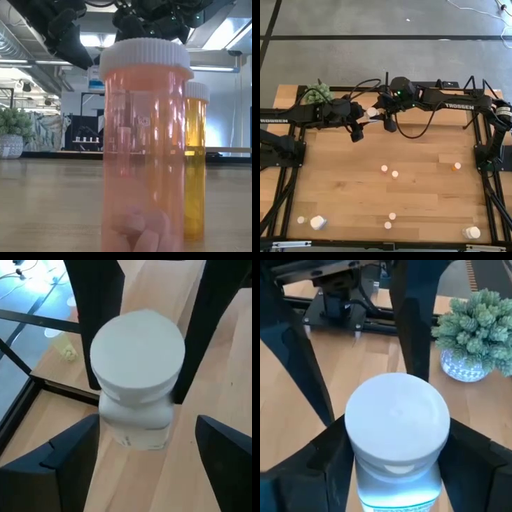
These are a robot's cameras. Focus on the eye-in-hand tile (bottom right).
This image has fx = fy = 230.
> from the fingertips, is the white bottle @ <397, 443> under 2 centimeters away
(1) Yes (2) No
2
